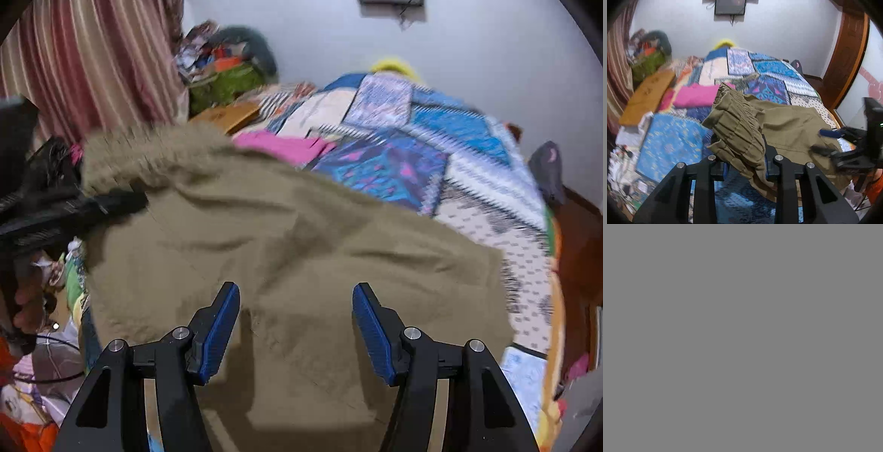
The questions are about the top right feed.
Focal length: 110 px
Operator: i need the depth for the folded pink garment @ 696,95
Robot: 38 centimeters.
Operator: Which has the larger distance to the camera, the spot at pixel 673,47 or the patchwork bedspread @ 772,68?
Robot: The spot at pixel 673,47.
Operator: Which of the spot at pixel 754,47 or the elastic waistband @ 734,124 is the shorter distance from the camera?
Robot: The elastic waistband @ 734,124.
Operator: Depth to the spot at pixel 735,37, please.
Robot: 125 centimeters.
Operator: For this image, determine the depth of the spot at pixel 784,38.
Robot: 131 centimeters.
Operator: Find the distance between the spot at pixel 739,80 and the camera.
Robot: 55 centimeters.
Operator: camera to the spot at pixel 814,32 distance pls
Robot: 119 centimeters.
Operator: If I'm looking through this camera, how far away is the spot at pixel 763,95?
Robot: 39 centimeters.
